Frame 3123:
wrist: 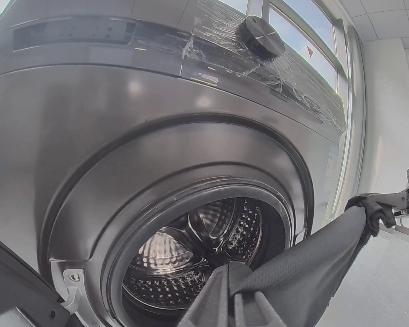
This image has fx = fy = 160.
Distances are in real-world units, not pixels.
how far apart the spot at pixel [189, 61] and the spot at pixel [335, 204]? about 2.321 m
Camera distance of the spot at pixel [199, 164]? about 0.158 m
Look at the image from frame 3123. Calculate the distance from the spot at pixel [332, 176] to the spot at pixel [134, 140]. about 0.384 m
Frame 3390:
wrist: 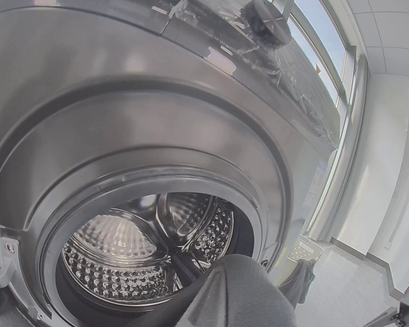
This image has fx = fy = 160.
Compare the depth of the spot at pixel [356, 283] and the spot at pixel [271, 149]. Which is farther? the spot at pixel [356, 283]
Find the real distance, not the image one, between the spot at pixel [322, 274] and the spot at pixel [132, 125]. about 1.623 m
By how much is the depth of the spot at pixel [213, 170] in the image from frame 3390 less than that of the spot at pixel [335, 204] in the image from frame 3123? 1.395 m
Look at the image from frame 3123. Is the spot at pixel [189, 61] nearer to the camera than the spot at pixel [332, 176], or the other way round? the spot at pixel [189, 61]
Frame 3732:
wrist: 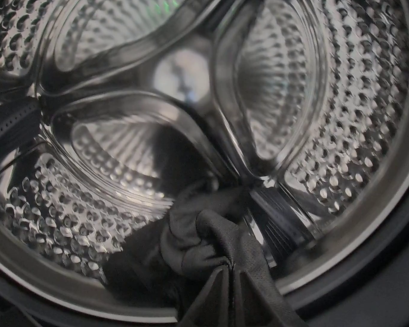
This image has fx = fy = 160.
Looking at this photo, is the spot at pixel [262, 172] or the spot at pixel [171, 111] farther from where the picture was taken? the spot at pixel [262, 172]
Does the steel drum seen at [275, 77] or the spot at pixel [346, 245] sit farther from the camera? the steel drum seen at [275, 77]
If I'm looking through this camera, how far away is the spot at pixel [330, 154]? about 0.207 m
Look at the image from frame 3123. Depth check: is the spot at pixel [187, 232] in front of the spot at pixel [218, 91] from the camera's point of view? nope
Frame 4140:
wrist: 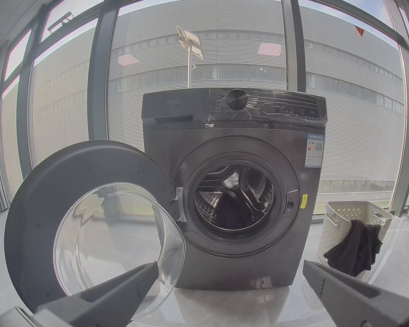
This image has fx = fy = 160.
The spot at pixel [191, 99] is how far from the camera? about 0.456 m
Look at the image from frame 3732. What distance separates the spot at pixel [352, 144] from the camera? about 0.168 m
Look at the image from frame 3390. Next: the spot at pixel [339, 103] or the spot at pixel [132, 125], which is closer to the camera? the spot at pixel [132, 125]
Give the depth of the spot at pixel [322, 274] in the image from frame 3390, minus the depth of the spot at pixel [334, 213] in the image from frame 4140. 0.284 m
